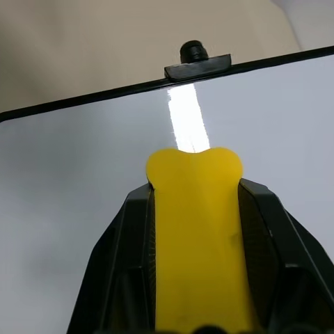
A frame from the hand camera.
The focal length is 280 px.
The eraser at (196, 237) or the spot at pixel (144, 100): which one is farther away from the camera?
The spot at pixel (144, 100)
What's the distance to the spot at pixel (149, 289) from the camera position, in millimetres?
Roughly 66 millimetres
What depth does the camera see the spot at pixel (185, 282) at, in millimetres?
Roughly 80 millimetres
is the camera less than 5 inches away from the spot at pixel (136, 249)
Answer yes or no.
Yes
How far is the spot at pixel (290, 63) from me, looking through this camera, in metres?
Roughly 0.115 metres
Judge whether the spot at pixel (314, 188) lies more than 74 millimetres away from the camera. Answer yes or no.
Yes
